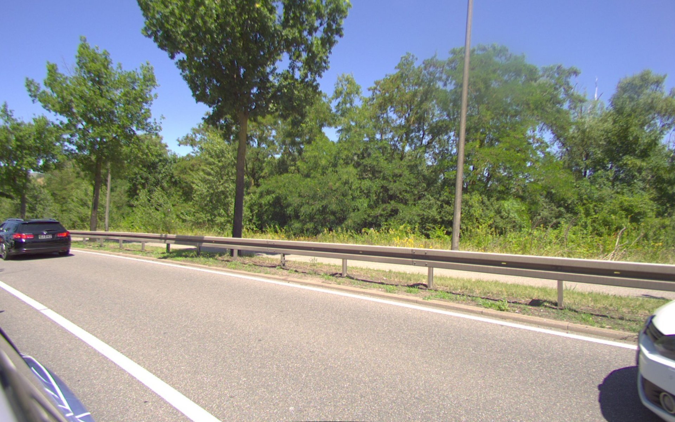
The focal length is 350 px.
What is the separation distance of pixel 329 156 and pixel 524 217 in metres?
11.6

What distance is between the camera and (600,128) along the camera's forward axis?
2079cm

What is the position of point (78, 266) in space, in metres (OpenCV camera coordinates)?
(-7.46, 1.63, 10.32)

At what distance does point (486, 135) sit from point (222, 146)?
16621mm

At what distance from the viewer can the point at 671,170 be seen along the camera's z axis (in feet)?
57.1

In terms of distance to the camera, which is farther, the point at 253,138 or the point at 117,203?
the point at 117,203

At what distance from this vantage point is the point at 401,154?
2389 cm

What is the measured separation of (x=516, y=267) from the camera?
5061 millimetres

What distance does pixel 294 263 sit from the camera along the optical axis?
1001 cm

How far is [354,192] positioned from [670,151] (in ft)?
61.3

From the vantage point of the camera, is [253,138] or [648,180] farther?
[648,180]

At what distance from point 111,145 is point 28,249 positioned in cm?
841

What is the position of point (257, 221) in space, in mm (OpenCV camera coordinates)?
(-5940, 900, 27896)

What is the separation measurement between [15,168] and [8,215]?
68.4ft

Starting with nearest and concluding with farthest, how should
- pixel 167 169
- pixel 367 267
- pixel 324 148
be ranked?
pixel 367 267 → pixel 324 148 → pixel 167 169

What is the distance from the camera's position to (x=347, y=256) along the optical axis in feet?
23.3

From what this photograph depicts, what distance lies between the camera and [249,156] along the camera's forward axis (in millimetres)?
29454

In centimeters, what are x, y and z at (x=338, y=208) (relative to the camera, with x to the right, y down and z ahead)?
(34, -7, 1902)

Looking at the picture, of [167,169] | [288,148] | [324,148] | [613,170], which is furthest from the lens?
[167,169]

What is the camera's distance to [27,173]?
2460 cm

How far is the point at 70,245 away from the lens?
12.0m

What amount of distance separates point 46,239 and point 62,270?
2.89 metres

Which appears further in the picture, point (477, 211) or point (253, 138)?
point (477, 211)
